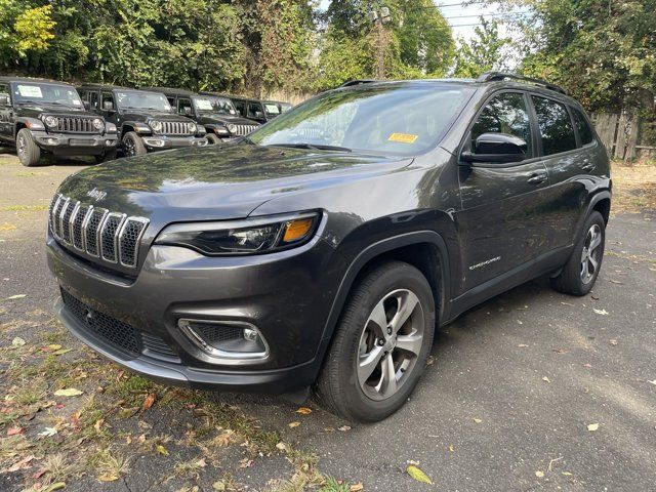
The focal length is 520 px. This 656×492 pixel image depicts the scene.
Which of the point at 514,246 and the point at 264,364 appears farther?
the point at 514,246

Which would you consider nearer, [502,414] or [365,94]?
[502,414]

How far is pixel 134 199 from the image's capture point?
221 centimetres

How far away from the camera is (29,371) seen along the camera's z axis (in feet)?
9.67

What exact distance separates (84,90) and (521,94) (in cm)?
1275

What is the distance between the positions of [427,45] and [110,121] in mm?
32340

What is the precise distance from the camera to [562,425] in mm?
2732

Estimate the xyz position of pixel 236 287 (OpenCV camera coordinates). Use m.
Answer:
(-0.36, 0.16, 2.00)

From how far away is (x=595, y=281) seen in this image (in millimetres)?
4957

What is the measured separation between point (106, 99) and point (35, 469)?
489 inches

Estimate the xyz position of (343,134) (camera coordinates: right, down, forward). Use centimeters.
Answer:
(10, -72, 332)

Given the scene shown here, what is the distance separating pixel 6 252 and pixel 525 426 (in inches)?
196

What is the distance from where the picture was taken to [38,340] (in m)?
3.34

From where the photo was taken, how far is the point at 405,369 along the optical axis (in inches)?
110

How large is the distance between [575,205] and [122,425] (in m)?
3.64

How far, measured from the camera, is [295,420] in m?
2.65

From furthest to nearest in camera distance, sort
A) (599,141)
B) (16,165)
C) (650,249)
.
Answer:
(16,165)
(650,249)
(599,141)

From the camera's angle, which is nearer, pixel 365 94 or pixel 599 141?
pixel 365 94

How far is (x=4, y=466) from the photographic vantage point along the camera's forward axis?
2.21 metres

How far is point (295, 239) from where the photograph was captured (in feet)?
6.91

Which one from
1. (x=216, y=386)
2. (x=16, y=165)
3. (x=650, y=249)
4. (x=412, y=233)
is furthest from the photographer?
(x=16, y=165)

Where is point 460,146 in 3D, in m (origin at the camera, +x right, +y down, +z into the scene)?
(0.76, -0.58, 2.97)

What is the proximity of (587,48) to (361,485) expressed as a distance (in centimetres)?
1889
